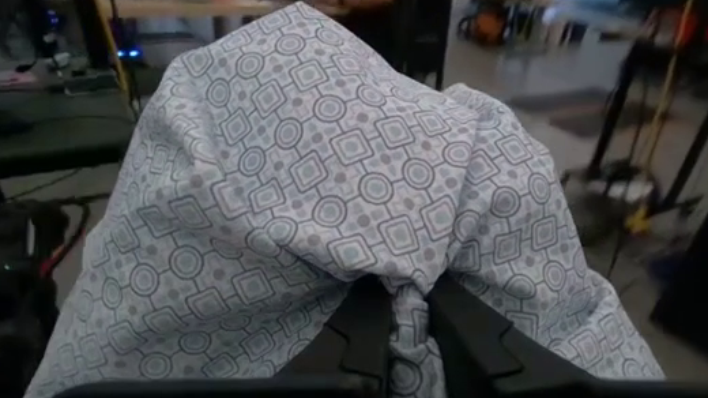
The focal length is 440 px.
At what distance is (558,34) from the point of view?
513.5cm

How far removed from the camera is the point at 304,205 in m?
0.095

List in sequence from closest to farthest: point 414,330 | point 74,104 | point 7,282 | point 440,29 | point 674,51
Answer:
point 414,330 < point 7,282 < point 74,104 < point 440,29 < point 674,51

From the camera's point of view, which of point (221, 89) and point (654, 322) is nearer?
point (221, 89)

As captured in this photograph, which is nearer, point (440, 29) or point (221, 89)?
point (221, 89)

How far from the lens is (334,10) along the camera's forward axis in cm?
221.5

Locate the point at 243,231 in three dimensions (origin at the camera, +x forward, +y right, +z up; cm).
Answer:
(9.5, -2.4, -0.7)

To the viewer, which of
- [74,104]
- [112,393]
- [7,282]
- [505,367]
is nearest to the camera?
[112,393]

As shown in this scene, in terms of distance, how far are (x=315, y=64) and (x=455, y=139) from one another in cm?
4.2

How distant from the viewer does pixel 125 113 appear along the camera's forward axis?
93.6 centimetres

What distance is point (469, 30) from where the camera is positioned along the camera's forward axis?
5.513 meters

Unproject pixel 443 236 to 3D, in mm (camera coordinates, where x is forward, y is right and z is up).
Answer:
(90, 18, -8)

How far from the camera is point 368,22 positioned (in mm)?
2241

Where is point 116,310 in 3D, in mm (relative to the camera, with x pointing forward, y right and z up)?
(105, -56, -26)

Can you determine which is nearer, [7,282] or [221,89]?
[221,89]

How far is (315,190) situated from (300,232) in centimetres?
1.1

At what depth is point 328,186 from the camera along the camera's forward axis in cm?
9.7

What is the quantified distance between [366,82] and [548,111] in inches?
165.63

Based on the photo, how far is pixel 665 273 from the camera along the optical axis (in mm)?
2057

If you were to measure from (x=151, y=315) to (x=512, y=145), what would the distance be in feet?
0.313

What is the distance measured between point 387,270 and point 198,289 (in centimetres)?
4.4

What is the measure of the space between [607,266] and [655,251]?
1.075 ft

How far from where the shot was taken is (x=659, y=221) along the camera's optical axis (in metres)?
2.407
